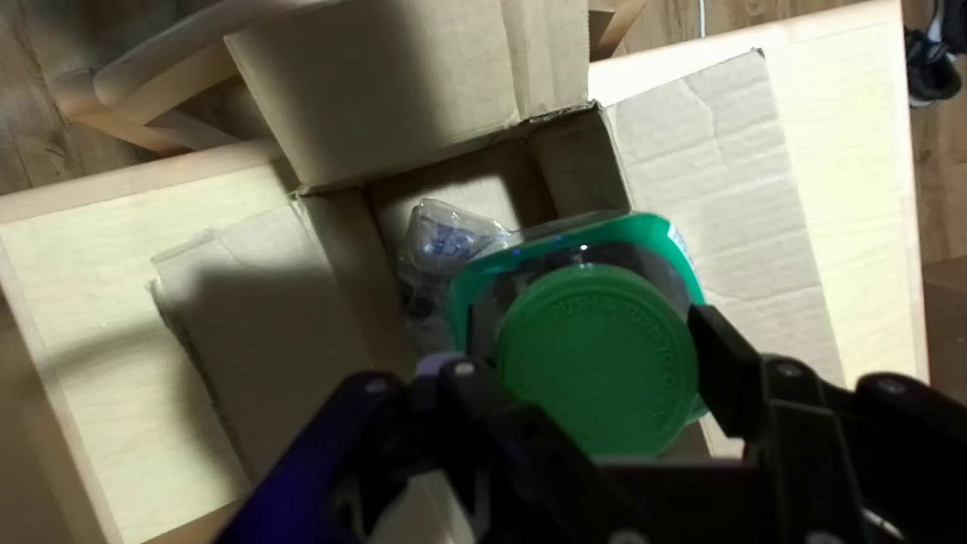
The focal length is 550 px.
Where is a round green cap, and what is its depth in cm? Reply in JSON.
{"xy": [595, 348], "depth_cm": 14.9}
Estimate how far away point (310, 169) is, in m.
0.274
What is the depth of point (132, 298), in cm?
53.0
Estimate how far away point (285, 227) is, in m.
0.289
